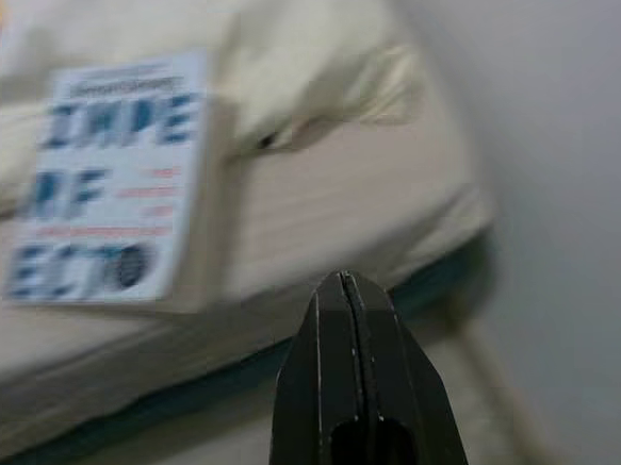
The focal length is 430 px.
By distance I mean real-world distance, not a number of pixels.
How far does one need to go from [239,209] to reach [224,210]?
0.041 ft

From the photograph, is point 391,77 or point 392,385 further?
point 391,77

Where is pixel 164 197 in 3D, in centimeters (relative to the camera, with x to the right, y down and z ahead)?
(-10.3, -2.5, 30.4)

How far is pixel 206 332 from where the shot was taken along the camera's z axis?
1.251ft

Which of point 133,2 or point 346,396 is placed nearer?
point 346,396

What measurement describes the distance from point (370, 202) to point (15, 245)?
0.929ft

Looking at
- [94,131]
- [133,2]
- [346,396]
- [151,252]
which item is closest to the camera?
[346,396]

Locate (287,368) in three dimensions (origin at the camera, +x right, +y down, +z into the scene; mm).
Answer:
(-4, 24, 77)

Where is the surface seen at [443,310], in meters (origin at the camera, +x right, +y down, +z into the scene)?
(0.241, 0.140, 0.785)

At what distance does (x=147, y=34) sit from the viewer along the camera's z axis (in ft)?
1.24

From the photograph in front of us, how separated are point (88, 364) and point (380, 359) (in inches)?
13.26

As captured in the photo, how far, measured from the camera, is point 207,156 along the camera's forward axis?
350 mm

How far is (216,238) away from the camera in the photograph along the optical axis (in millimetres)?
356

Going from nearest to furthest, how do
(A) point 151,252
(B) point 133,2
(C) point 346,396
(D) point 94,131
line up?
(C) point 346,396
(A) point 151,252
(D) point 94,131
(B) point 133,2

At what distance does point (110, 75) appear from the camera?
35.3 centimetres

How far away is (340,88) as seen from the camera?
15.77 inches

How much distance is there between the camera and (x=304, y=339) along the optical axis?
3.23 inches

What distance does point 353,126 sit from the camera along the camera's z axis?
42.1 centimetres

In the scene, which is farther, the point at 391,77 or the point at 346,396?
the point at 391,77

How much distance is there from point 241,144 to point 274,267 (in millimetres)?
114

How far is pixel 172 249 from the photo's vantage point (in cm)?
29.2
